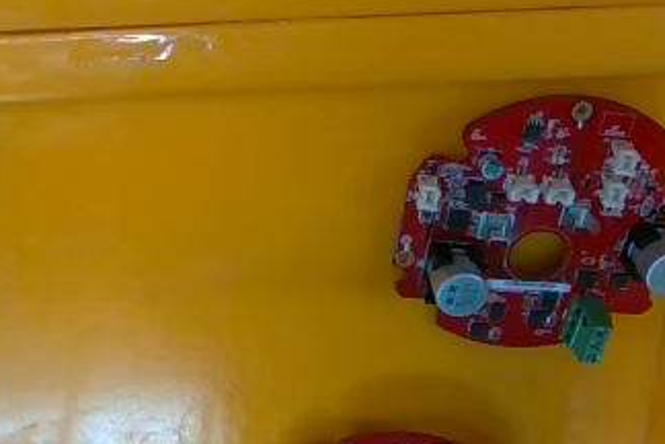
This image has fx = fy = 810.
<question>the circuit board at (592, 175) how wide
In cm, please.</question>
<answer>8.4cm</answer>
